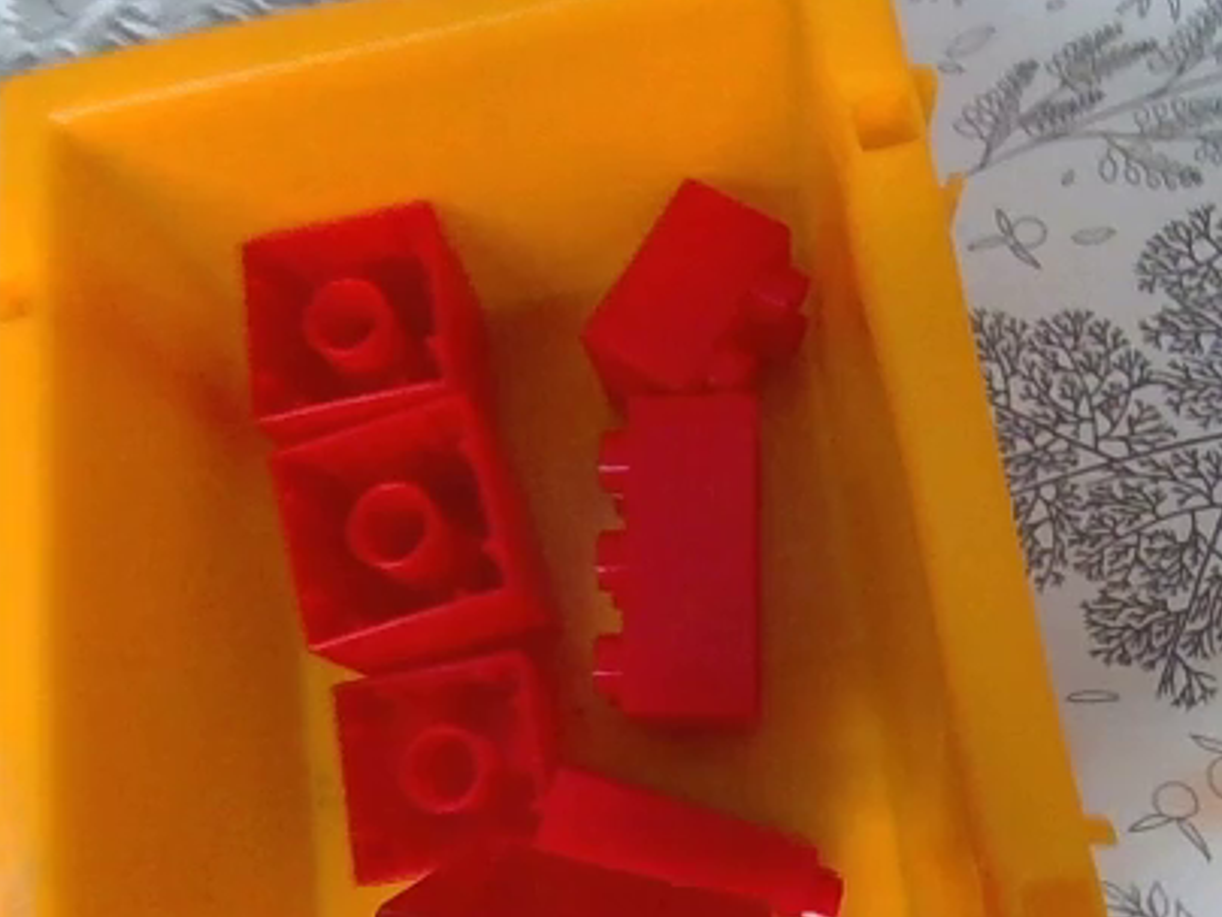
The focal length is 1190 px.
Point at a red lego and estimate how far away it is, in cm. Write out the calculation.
Location: (703, 307)
Opposite edges: (651, 393), (771, 218)
Apparent size = sqrt((771 - 651)^2 + (393 - 218)^2) = 212 px
Actual size: about 3.3 cm
Distance from the camera = focal length * actual size / apparent size = 1190 * 3.3 / 212 = 18.5 cm
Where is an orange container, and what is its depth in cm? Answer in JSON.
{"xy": [536, 95], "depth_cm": 16.2}
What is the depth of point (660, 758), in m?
0.197
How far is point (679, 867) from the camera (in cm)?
16.9
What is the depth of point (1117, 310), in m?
0.202
